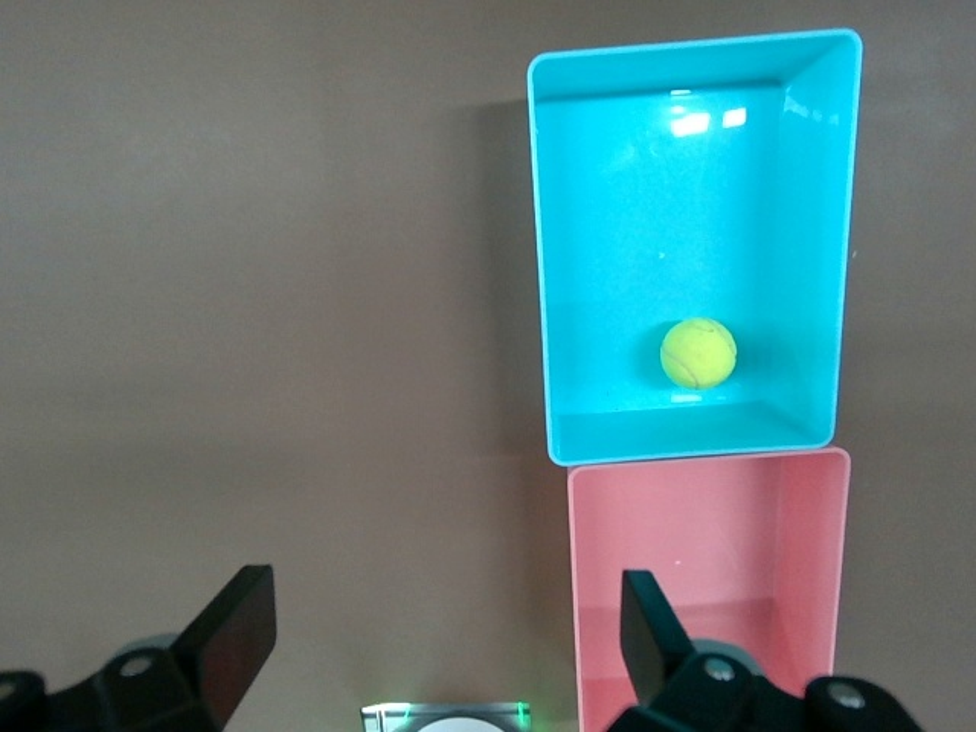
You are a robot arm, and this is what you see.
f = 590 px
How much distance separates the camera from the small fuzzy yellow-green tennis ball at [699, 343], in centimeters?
51.8 cm from the camera.

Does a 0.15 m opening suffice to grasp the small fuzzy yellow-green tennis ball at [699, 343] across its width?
yes

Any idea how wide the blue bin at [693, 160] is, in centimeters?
Roughly 25.1 cm.

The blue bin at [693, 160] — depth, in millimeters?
It's 530 mm away.

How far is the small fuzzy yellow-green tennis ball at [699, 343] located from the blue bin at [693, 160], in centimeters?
Just about 16.6 cm.

